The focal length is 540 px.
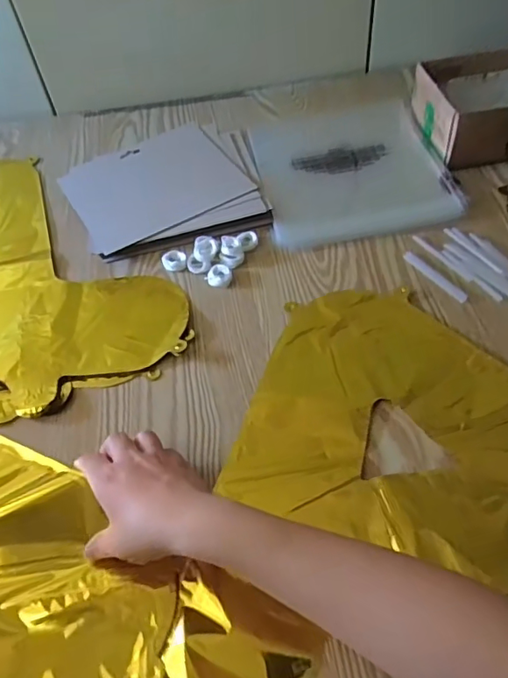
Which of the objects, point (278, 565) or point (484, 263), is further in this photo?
point (484, 263)

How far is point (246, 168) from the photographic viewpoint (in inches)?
25.81

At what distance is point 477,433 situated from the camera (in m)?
0.437

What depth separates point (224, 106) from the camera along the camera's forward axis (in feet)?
2.520

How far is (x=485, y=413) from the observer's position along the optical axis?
0.444m

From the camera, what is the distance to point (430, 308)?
0.522m

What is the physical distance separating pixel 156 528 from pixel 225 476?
108mm

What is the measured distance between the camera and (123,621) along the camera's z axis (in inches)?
14.25

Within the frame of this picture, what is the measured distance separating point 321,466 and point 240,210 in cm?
31.6

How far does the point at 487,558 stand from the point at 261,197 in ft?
1.404

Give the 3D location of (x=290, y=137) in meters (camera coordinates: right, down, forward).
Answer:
(0.046, -0.259, 0.695)

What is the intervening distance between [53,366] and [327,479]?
27.2 cm

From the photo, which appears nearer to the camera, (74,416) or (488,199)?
(74,416)

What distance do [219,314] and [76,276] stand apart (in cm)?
17.2

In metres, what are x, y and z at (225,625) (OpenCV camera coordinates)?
(-0.019, 0.192, 0.357)

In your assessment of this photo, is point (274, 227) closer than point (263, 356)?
No

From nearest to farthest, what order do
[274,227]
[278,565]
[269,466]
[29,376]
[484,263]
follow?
[278,565] → [269,466] → [29,376] → [484,263] → [274,227]

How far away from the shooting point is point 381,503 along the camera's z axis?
15.90 inches

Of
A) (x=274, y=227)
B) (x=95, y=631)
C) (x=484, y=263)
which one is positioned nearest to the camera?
(x=95, y=631)

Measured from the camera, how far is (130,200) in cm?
63.5

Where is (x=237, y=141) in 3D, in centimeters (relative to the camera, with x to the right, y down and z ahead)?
(-2.1, -25.4, 69.4)

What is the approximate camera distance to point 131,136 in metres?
0.754

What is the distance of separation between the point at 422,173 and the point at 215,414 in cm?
38.9
